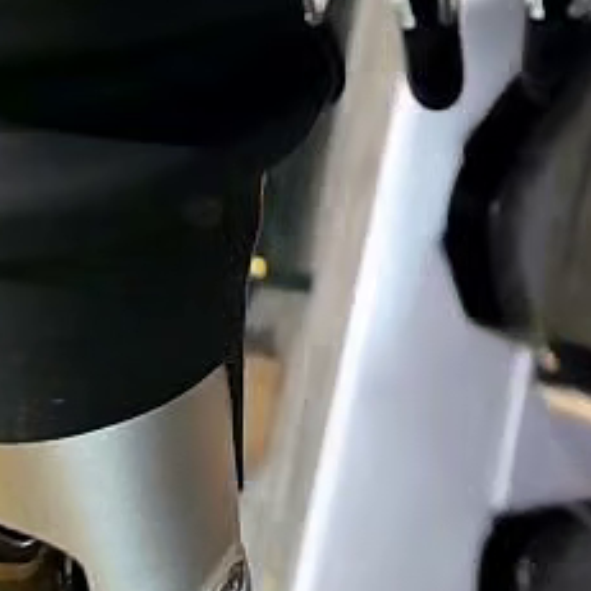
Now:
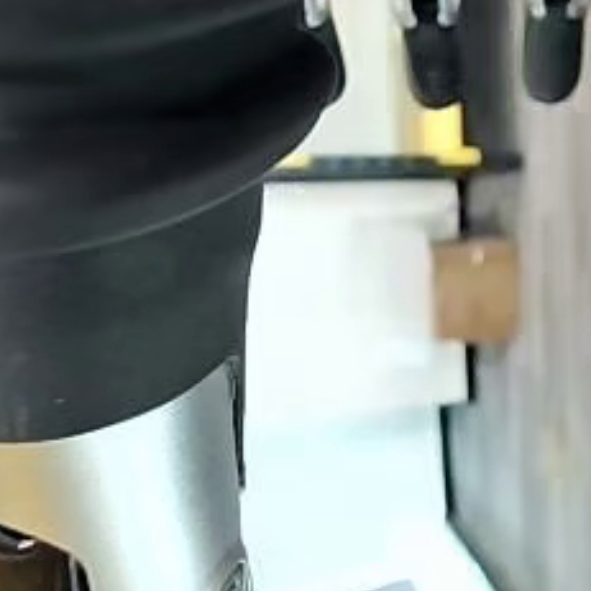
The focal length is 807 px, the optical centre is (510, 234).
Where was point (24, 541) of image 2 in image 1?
on the gripper
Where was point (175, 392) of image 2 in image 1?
on the gripper
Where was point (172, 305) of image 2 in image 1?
on the gripper
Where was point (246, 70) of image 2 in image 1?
on the gripper
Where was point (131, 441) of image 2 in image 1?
on the gripper
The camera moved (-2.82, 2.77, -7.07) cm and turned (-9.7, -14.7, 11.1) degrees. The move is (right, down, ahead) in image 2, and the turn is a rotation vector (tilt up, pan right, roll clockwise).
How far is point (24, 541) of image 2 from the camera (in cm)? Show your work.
In image 1: it moves with the camera, so can't triangulate
Estimated depth ≈ 7.5 cm
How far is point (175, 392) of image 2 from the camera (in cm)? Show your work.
In image 1: it moves with the camera, so can't triangulate
Estimated depth ≈ 7.3 cm
